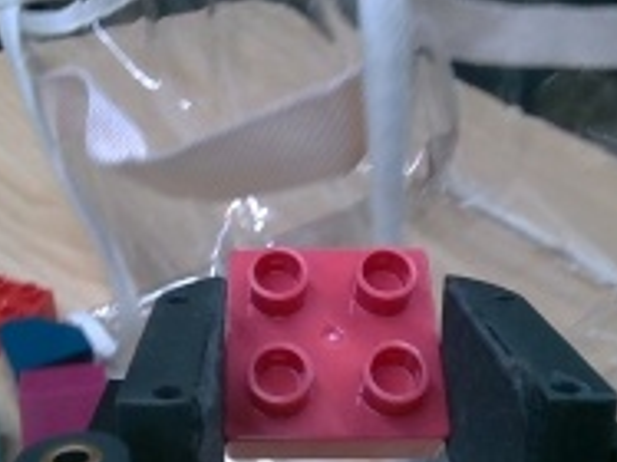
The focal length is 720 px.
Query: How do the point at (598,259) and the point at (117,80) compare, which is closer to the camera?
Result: The point at (117,80).
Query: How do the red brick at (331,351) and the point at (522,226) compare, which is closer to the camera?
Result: The red brick at (331,351).
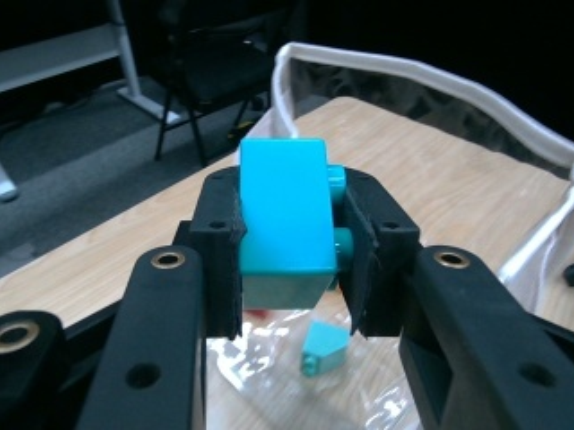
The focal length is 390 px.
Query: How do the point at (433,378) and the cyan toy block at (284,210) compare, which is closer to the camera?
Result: The point at (433,378).
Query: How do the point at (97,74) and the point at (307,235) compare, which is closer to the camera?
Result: The point at (307,235).
